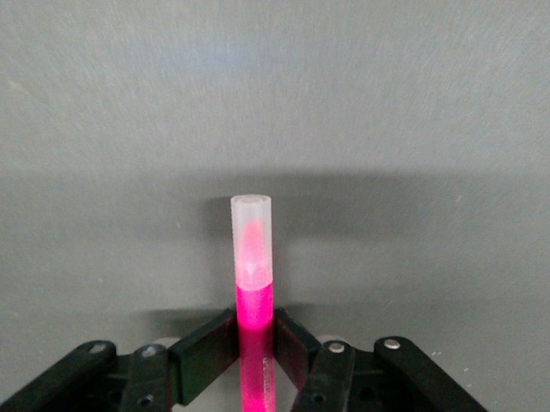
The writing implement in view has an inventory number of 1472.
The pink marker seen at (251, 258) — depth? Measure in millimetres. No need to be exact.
123 mm

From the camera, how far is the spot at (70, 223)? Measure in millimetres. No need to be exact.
140 mm

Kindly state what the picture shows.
The picture shows a pink marker with a translucent cap held by a black gripper in front of a plain grey surface.

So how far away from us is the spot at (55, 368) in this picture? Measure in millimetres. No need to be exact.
93 mm

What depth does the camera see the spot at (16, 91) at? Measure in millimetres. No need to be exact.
127 mm

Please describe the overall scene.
A black two-fingered gripper holds a bright pink marker with a translucent cap. Behind it is a plain grey surface with soft shadows and a few small specks.

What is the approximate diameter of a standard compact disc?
A standard compact disc is approximately 12 centimetres in diameter.

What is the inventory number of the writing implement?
1472

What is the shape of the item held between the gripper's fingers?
A slender cylinder

